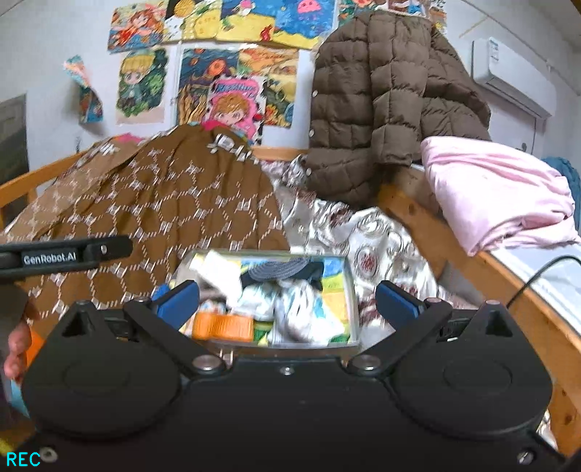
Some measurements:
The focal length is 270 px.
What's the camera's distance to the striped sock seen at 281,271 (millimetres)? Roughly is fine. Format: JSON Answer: {"estimate_mm": 454}
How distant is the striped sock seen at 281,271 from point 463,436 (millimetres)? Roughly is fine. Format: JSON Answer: {"estimate_mm": 426}
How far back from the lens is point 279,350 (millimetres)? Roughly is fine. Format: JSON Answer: {"estimate_mm": 417}
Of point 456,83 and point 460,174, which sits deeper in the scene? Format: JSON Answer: {"estimate": "point 456,83"}
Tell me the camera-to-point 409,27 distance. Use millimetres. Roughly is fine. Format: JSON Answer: {"estimate_mm": 671}
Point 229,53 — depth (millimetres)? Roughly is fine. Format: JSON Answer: {"estimate_mm": 1079}
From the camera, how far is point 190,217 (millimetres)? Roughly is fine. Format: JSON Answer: {"estimate_mm": 695}
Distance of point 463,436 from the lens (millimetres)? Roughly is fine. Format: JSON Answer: {"estimate_mm": 32}
